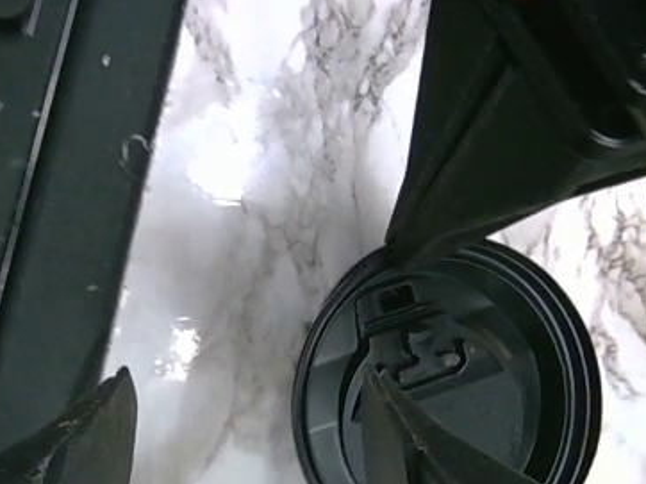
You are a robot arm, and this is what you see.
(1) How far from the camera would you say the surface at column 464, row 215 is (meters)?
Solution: around 0.154 m
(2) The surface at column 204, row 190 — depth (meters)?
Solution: around 0.246 m
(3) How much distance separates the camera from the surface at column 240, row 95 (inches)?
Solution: around 10.2 in
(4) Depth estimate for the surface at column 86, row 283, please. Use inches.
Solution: around 8.9 in
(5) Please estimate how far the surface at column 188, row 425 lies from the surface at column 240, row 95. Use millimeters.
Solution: around 119 mm
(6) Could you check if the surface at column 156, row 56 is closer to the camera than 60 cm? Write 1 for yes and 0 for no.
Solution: 1
